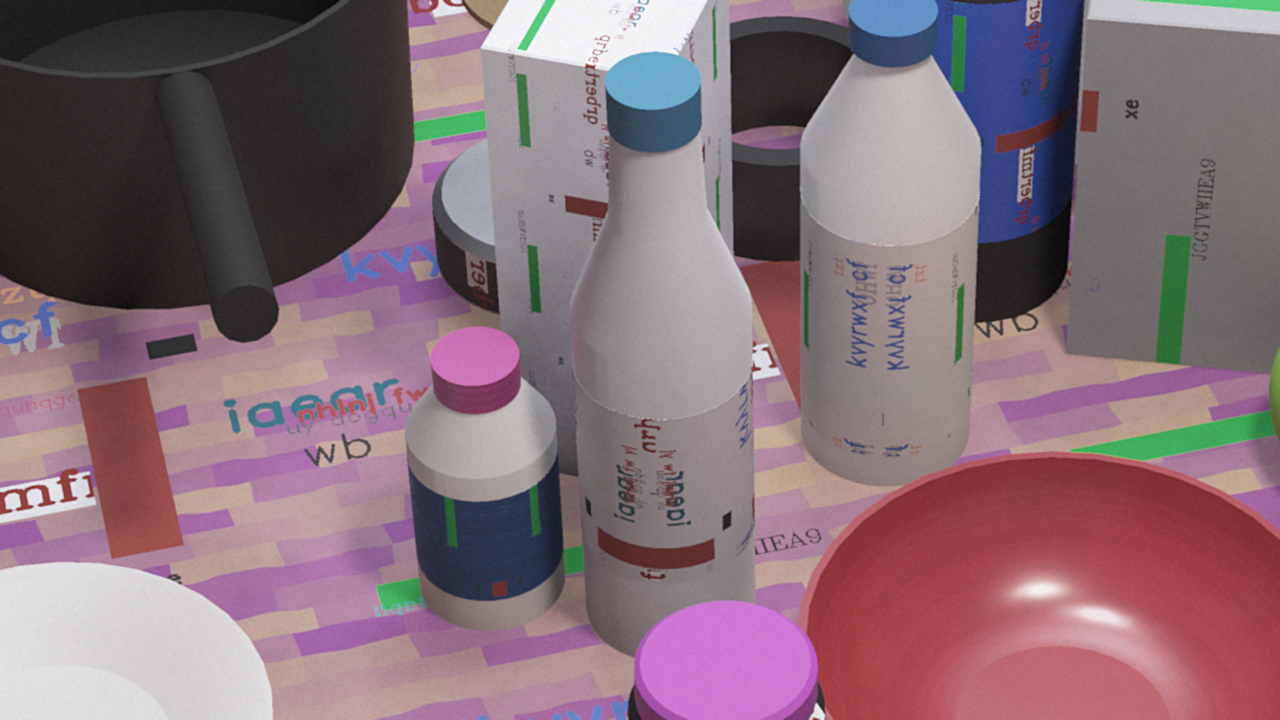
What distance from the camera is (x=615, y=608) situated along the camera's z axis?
1.271m

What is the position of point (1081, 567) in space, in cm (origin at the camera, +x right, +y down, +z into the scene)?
(15.4, 7.3, 128.8)

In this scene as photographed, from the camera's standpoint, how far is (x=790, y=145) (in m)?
1.494

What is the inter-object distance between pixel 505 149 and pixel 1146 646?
279 mm

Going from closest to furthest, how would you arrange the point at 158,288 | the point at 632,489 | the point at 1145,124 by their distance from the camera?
the point at 632,489
the point at 1145,124
the point at 158,288

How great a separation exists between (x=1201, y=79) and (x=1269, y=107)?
2.6 centimetres

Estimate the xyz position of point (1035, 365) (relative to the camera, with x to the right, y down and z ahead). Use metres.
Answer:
(0.149, 0.002, 1.390)

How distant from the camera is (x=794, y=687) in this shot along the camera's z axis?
1.109 meters

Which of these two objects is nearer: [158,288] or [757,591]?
[757,591]

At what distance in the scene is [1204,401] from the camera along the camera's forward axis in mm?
1372

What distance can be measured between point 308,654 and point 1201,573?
1.022 feet

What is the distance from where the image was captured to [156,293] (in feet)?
4.671

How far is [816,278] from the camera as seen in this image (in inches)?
51.00

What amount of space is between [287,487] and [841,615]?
0.737 ft

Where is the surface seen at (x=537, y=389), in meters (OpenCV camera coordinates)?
(-0.037, 0.011, 1.328)

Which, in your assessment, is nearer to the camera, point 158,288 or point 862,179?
point 862,179

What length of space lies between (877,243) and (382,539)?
0.213m

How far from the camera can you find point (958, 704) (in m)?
1.256

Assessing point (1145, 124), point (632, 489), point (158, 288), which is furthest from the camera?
point (158, 288)

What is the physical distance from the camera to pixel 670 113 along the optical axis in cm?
114.0

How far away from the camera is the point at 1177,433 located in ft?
4.461

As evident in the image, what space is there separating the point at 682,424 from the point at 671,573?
6.8 centimetres

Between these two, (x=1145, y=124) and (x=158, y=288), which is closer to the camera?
(x=1145, y=124)
